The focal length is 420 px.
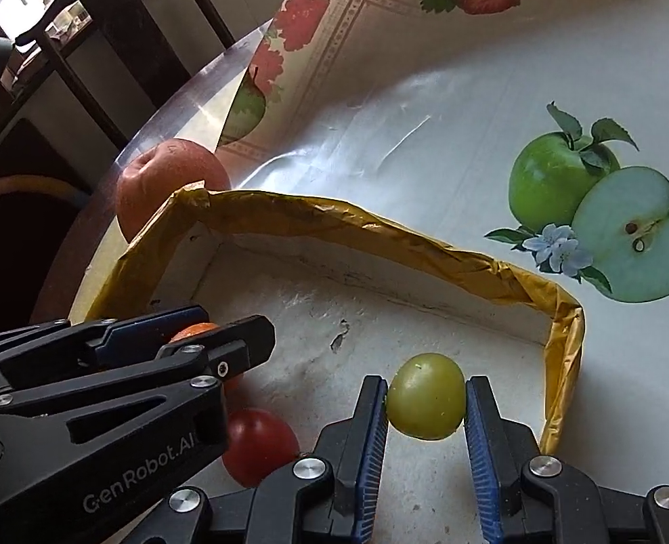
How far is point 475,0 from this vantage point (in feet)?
0.68

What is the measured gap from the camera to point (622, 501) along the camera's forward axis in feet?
0.19

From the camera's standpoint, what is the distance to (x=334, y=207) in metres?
0.15

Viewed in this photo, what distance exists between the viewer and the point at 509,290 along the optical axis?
0.401ft

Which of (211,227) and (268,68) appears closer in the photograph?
(211,227)

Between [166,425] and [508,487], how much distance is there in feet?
0.23

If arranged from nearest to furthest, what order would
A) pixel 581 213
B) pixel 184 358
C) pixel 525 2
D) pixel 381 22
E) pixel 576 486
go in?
pixel 576 486, pixel 184 358, pixel 581 213, pixel 525 2, pixel 381 22

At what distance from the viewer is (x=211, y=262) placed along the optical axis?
217 mm

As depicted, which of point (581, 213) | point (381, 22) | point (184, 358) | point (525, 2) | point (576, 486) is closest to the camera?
point (576, 486)

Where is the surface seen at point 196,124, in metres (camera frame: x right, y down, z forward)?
(-0.152, -0.153, 0.407)

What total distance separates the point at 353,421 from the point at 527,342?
0.253ft

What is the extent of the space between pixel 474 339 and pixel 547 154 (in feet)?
0.29

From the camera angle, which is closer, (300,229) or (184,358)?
(184,358)

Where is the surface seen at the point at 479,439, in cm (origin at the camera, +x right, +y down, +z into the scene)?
(3.2, 3.9, 8.6)

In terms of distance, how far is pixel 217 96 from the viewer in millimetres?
423

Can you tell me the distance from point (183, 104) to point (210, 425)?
0.47m

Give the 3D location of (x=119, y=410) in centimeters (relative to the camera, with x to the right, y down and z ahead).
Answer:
(-4.9, 2.9, 8.0)

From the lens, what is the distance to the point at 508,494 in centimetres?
6.6

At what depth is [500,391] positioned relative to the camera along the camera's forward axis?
5.25 inches

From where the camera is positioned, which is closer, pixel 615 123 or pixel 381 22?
pixel 615 123

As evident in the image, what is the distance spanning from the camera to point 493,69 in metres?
0.19

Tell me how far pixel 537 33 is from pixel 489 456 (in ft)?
0.70

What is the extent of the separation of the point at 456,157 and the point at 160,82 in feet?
3.16
